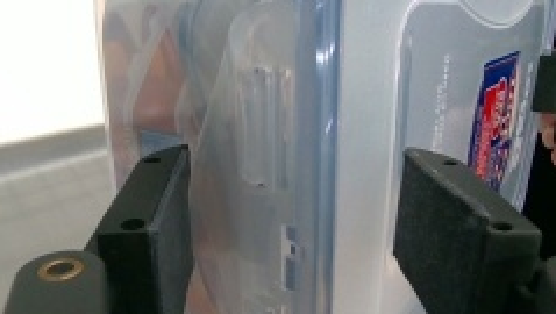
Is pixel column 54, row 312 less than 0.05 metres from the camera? No.
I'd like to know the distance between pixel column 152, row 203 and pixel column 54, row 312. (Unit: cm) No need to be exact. Roughly 3 centimetres.
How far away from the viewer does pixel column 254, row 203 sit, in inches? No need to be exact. Roughly 4 inches.
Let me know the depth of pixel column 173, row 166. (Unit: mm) Roughly 103 millimetres.
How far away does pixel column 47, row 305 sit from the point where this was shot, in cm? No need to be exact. Roughly 7 centimetres.
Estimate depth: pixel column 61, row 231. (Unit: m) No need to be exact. Roughly 0.36 metres.
